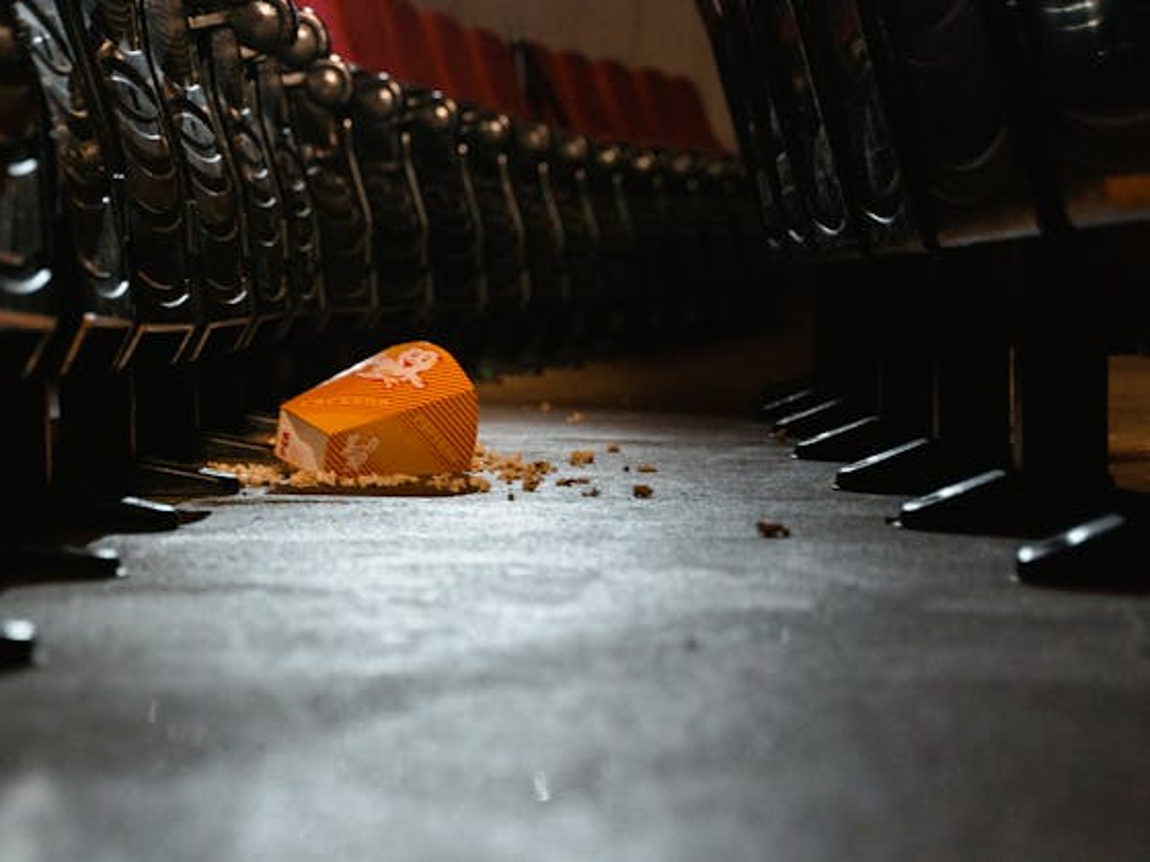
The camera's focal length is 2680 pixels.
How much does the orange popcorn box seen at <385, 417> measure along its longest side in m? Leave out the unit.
0.17
